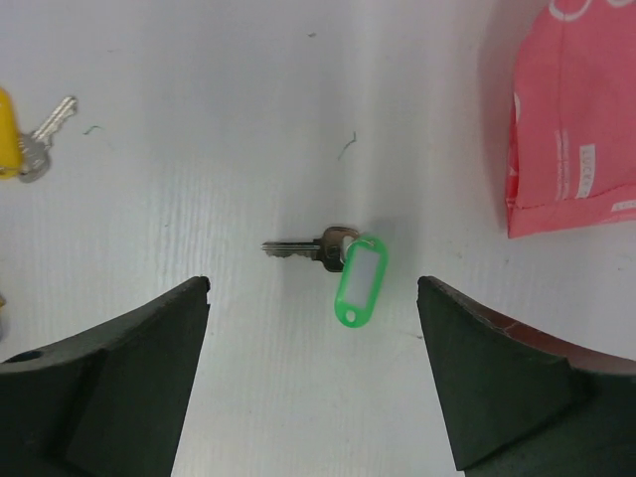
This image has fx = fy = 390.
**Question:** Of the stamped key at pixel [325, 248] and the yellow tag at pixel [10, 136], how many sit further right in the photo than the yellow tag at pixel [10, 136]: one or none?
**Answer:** One.

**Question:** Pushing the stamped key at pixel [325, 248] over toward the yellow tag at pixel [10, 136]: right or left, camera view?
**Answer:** Left.

